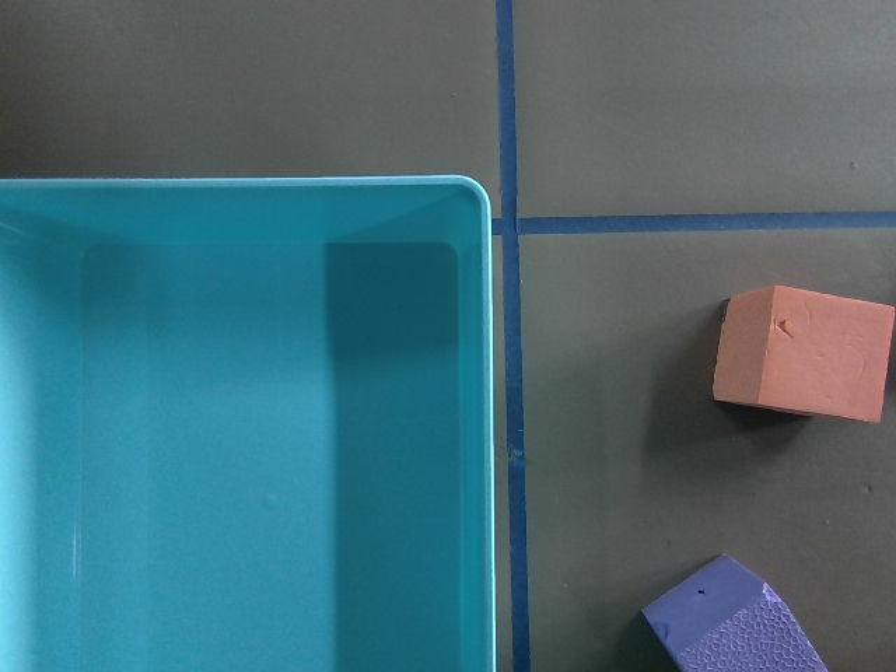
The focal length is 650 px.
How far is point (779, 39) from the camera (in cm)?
38.9
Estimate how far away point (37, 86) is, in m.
0.38
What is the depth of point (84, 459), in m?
0.37
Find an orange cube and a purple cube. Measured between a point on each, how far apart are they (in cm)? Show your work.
Orange cube: at (801, 350), depth ≈ 32.5 cm
Purple cube: at (723, 619), depth ≈ 32.4 cm
Difference across the image ≈ 14.0 cm
Depth difference = 32.5 - 32.4 = 0.1 cm
Total distance = sqrt(difference across the image^2 + depth difference^2) = sqrt(14.0^2 + 0.1^2) = 14.0 cm
